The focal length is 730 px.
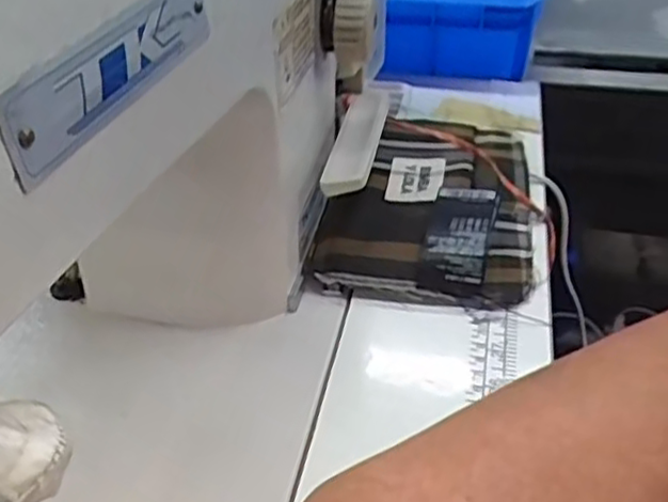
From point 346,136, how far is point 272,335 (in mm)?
124

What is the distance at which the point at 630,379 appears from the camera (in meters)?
0.28

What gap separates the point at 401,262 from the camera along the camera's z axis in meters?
0.41

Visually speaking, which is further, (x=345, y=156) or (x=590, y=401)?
(x=345, y=156)

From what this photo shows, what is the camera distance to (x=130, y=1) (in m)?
0.20

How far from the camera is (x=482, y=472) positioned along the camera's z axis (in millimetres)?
245

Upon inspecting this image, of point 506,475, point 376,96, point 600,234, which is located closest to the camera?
point 506,475

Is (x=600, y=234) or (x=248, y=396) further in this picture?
(x=600, y=234)

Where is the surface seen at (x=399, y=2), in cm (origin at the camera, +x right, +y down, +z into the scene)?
(5.8, -21.7, 64.2)

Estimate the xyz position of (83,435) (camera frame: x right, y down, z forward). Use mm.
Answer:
(-113, 83, 332)

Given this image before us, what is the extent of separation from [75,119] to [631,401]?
0.21 metres

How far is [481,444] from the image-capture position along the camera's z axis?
0.835 feet

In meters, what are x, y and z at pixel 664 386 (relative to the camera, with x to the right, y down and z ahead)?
(0.124, 0.051, 0.275)

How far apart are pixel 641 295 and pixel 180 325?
44.30 inches

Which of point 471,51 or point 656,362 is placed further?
point 471,51

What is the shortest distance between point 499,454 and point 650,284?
1.18 meters

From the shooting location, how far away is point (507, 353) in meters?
0.37

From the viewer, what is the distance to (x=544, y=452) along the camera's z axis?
9.93 inches

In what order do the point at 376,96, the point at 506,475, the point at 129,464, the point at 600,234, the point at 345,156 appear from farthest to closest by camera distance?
the point at 600,234
the point at 376,96
the point at 345,156
the point at 129,464
the point at 506,475

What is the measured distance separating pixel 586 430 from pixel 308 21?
0.728 ft

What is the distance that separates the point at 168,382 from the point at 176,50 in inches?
7.23

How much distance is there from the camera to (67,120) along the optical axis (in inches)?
6.85

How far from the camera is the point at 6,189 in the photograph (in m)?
0.16
